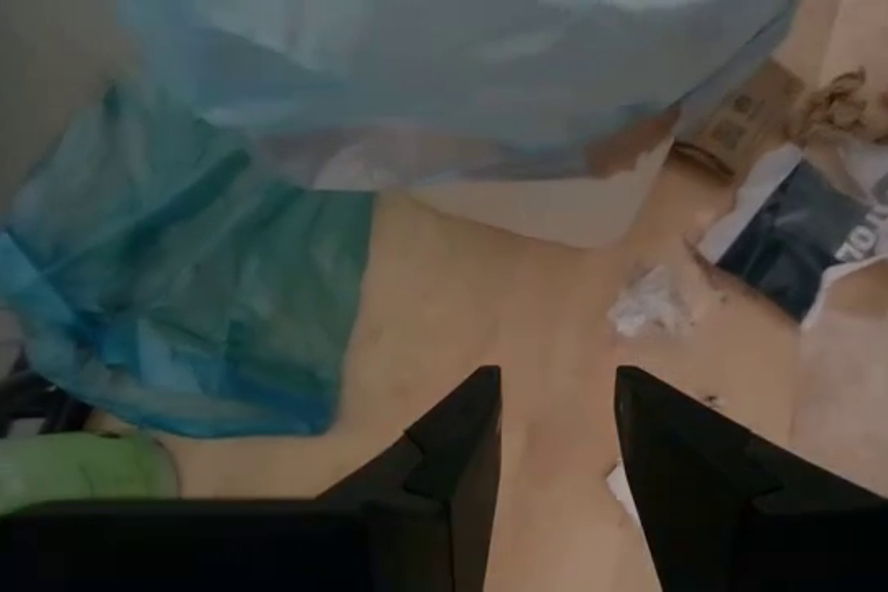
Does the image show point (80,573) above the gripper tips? No.
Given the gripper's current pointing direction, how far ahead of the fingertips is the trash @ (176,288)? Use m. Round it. The axial distance from the jaws to the trash @ (176,288) is 0.20 metres.
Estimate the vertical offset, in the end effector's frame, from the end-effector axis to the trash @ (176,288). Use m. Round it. The up/down offset of the trash @ (176,288) from the tool axis, in the gripper's own frame, is 0.05 metres down.
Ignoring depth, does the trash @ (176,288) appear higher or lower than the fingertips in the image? In the image, the trash @ (176,288) appears higher than the fingertips.
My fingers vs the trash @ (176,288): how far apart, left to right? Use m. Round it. The off-center distance of the trash @ (176,288) from the gripper centerline is 0.21 metres to the left.
